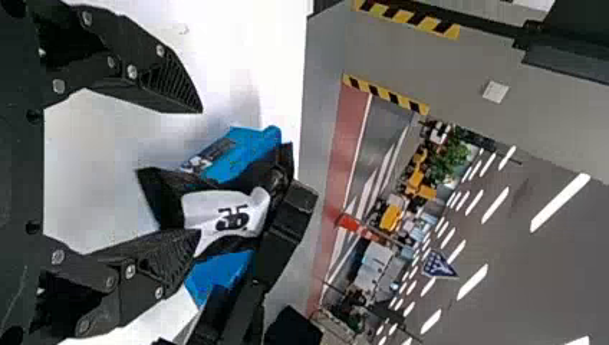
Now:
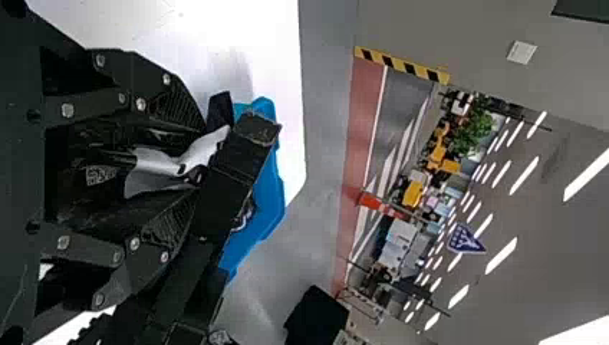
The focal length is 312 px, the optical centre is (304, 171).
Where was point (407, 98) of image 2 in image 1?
[388, 124]
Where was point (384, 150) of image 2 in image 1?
[364, 173]
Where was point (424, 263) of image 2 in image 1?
[398, 288]
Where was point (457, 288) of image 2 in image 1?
[429, 313]
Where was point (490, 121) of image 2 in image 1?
[465, 151]
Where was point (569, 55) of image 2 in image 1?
[536, 98]
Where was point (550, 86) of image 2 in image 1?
[520, 125]
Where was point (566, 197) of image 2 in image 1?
[533, 228]
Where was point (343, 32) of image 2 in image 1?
[333, 59]
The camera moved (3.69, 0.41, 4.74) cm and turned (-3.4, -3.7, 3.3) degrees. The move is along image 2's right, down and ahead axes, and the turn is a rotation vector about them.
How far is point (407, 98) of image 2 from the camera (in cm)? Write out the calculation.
In image 1: (388, 124)
Lens distortion: small
Corrected for the turn = (388, 124) rotated by (3.4, 3.7, -3.3) degrees = (408, 98)
Parallax in x = 408 − 407 = 1 px, too small to triangulate
Depth ≈ 502.1 cm
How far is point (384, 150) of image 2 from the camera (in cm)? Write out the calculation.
In image 1: (364, 173)
Lens distortion: small
Corrected for the turn = (364, 173) rotated by (3.4, 3.7, -3.3) degrees = (385, 150)
Parallax in x = 385 − 384 = 1 px, too small to triangulate
Depth ≈ 523.9 cm
